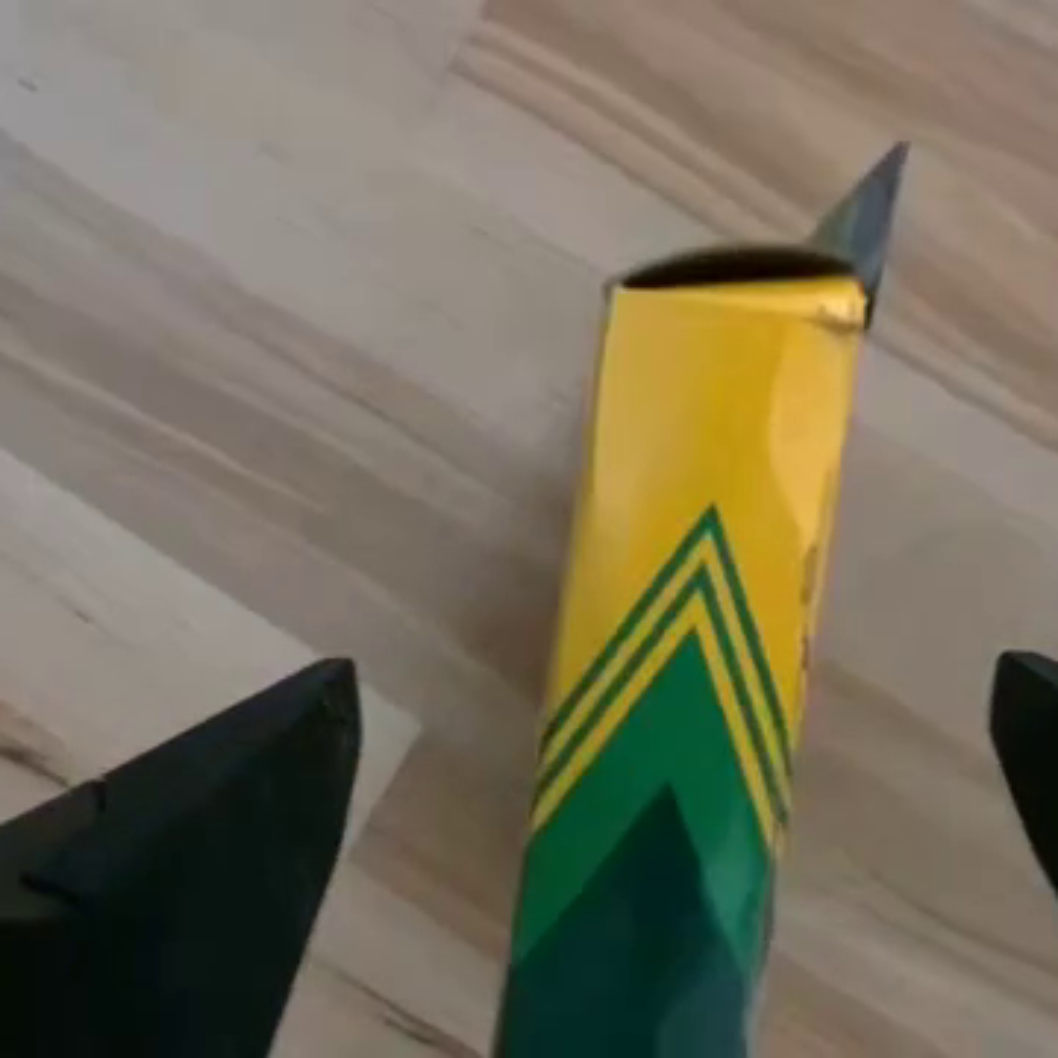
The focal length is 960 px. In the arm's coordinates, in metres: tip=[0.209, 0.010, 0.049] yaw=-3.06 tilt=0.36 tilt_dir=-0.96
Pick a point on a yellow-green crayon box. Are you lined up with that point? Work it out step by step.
Yellow-green crayon box: pixel (703, 589)
Where the gripper would land: (690, 695)
Error right in the picture ≈ 0.003 m
Error up in the picture ≈ 0.015 m
Picture right, in the arm's axes = (cos(yaw), sin(yaw)) = (cos(-3.06), sin(-3.06)) = (-0.997, -0.082)
Picture up, in the arm's axes = (-sin(yaw), cos(yaw)) = (0.082, -0.997)
Move = error right × picture right + error up × picture up = 0.003 × (-0.997, -0.082) + 0.015 × (0.082, -0.997) = (-0.002, -0.015) m
New position = tip + move = (0.209, 0.010) + (-0.002, -0.015) = (0.207, -0.005) m
Length of the move = √((-0.002)² + (-0.015)²) = 0.015 m
Lined up (within 0.02 m)? 0.015 < 0.02, so yes
